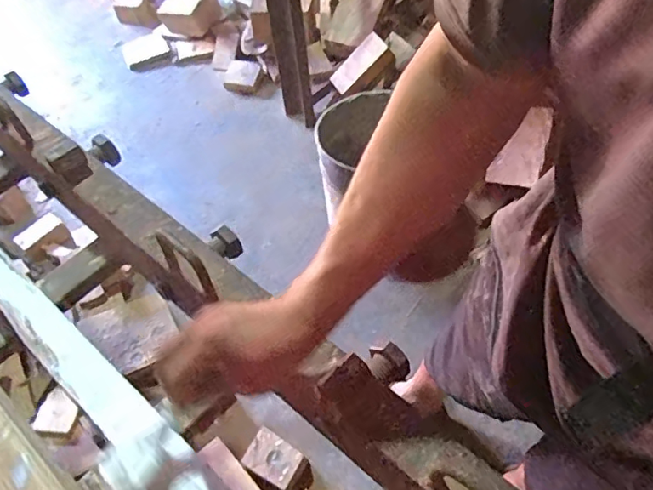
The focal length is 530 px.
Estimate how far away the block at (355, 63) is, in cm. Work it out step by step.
Endpoints: (381, 38), (334, 88)
Real size ≈ 23.6 cm
Apparent size = √((381 - 334)² + (88 - 38)²) = 69 px
Depth = focal length × real size / apparent size = 530 × 23.6 / 69 = 181.3 cm
